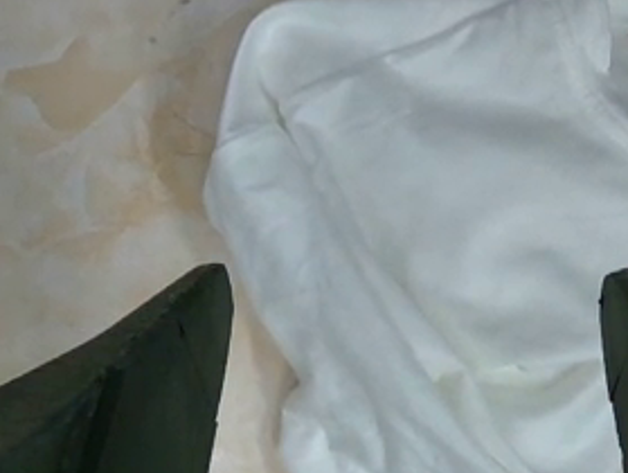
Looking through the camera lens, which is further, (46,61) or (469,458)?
(46,61)

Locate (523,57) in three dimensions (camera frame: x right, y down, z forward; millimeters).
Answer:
(71, -60, 288)

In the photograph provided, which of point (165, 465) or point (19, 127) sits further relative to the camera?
point (19, 127)

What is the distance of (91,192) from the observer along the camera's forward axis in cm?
32.1

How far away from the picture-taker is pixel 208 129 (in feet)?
1.072

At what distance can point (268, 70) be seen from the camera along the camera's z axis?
29.3 centimetres

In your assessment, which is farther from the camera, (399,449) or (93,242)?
(93,242)

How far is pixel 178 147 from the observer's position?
1.068 ft

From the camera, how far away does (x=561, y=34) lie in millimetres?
285

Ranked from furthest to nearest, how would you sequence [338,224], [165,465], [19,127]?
[19,127], [338,224], [165,465]

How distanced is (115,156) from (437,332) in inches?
5.13

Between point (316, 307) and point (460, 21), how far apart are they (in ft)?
0.351

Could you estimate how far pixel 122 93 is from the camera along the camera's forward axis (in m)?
0.321

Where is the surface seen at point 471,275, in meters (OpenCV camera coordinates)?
(0.052, 0.013, 0.288)

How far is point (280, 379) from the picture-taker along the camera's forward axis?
33.7cm

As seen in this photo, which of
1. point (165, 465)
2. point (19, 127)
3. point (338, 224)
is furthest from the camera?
point (19, 127)

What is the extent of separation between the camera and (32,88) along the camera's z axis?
0.315 meters

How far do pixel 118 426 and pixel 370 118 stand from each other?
204 millimetres

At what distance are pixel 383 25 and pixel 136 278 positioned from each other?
126mm

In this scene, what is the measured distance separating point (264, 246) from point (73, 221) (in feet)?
0.253

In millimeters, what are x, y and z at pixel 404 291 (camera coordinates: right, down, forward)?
(30, 18, 287)

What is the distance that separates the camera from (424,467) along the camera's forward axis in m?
0.296
